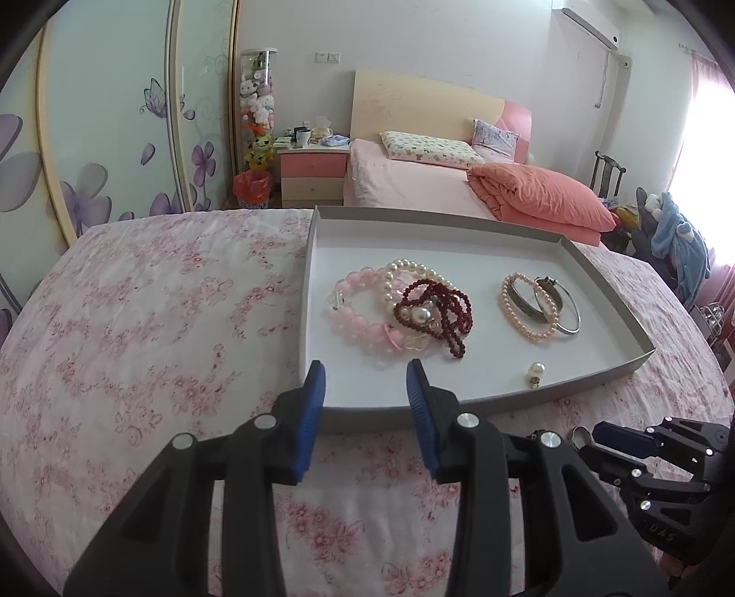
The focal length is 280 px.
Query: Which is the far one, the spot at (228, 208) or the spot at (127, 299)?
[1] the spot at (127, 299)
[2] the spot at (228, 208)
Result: [2]
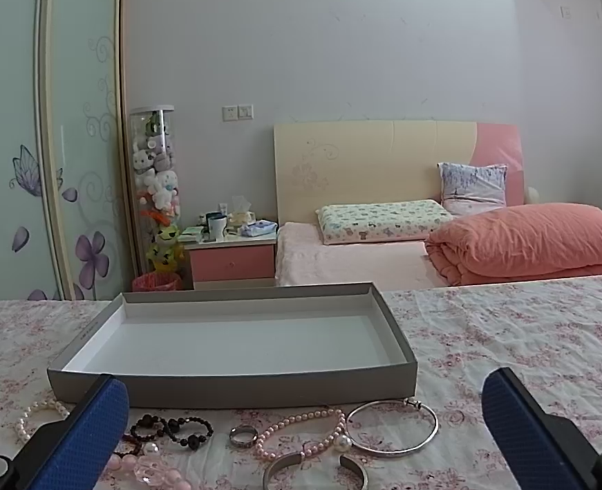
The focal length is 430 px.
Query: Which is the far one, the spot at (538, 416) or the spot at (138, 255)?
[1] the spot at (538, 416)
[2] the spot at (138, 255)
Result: [2]
